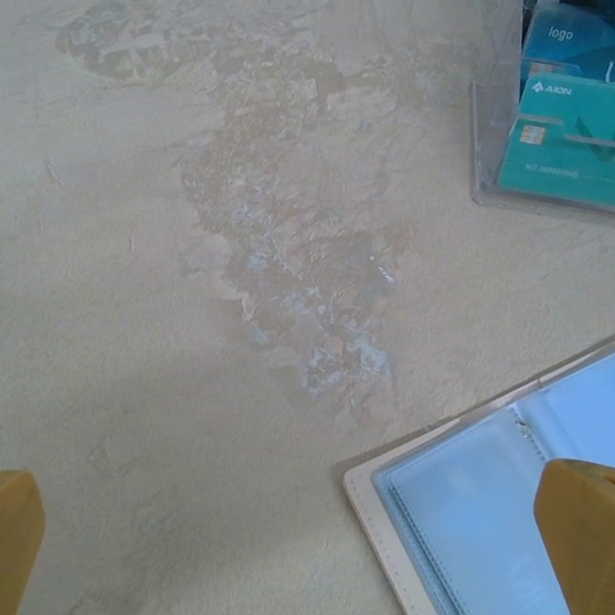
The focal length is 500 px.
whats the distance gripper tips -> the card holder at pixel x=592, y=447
17.8 centimeters
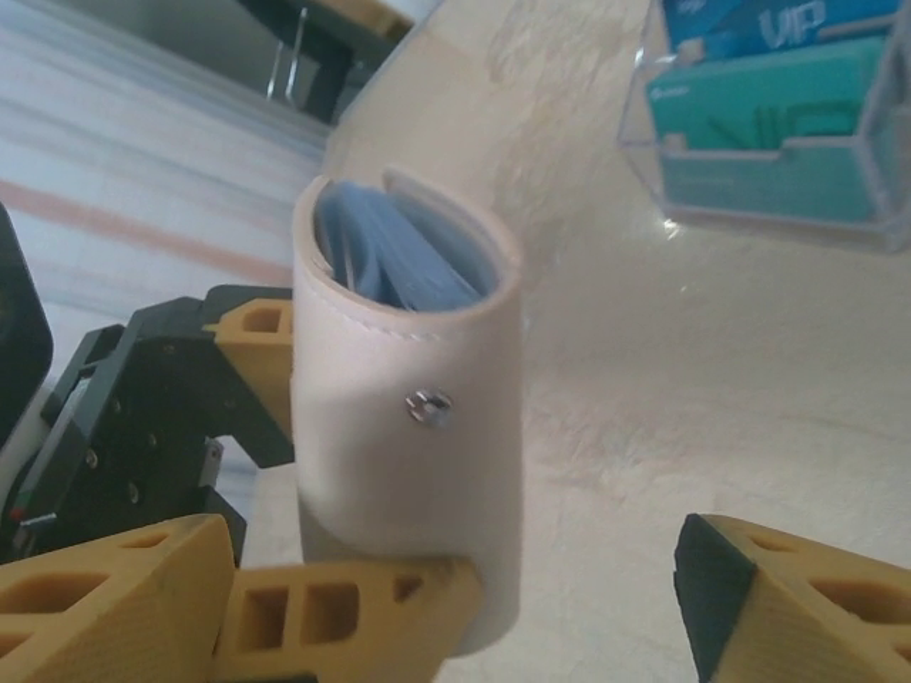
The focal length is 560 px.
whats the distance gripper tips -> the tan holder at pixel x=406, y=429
2.2 centimeters
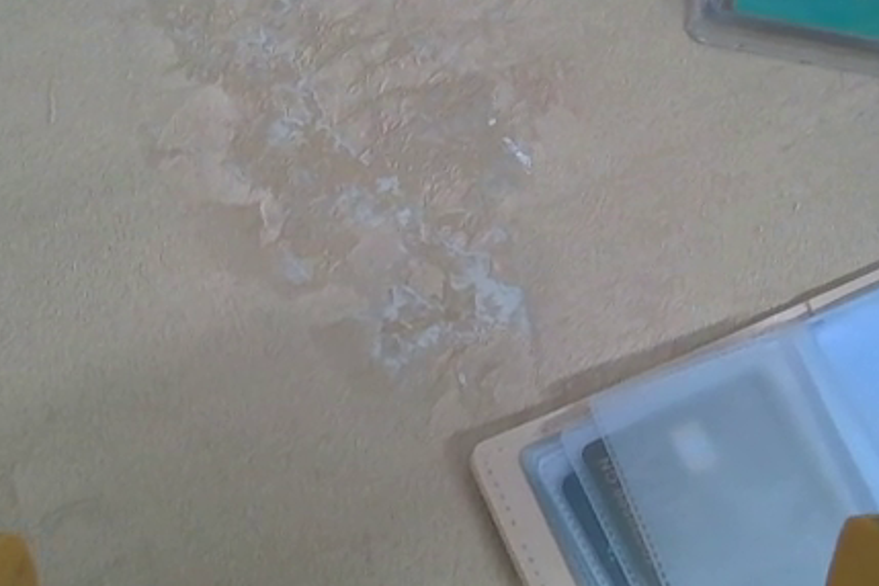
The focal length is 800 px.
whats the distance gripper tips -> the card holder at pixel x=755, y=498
12.1 centimeters
